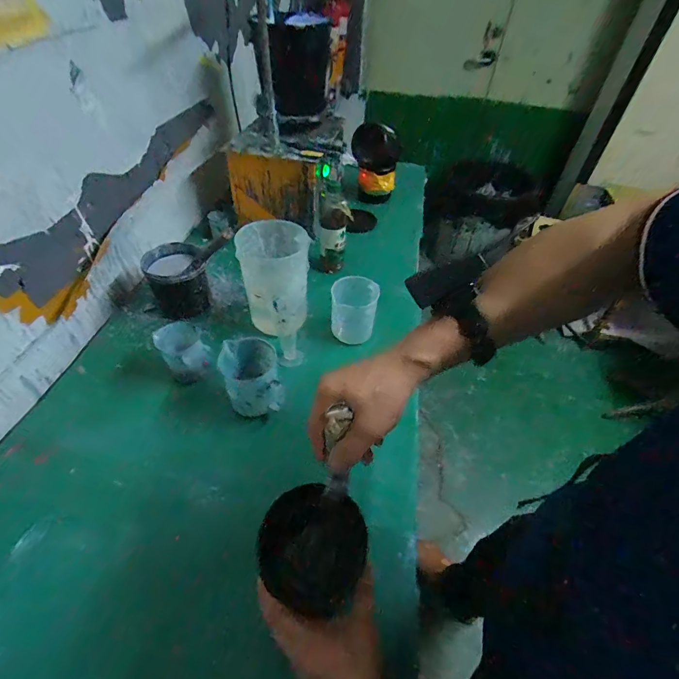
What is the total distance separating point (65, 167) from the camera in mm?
660

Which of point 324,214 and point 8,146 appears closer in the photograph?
point 8,146

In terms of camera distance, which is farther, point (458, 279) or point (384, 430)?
point (458, 279)

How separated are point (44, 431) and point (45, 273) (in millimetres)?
276

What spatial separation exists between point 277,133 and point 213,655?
101.4cm

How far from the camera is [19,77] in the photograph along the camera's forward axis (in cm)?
56.1

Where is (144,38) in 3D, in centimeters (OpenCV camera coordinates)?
(-41.6, -64.2, 78.4)

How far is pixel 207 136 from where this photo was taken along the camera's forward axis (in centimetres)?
104.1

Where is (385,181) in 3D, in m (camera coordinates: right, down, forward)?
(0.147, -0.507, 1.180)

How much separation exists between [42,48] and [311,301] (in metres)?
0.618

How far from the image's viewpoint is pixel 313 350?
0.833 m

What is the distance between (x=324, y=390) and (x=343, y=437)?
0.160 ft

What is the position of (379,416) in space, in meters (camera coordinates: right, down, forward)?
(0.037, 0.071, 0.340)

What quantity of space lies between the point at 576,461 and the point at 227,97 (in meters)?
1.236

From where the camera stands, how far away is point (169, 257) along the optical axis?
31.53 inches

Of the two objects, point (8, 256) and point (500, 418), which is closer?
point (500, 418)

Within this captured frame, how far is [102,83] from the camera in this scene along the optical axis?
2.290 feet

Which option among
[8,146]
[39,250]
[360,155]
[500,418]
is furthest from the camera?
[360,155]

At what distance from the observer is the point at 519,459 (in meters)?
0.469

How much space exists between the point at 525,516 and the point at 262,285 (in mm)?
543

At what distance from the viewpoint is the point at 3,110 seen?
1.803ft

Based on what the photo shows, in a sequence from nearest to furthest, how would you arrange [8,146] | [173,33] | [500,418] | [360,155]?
[500,418]
[8,146]
[173,33]
[360,155]

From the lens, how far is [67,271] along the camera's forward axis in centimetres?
69.4
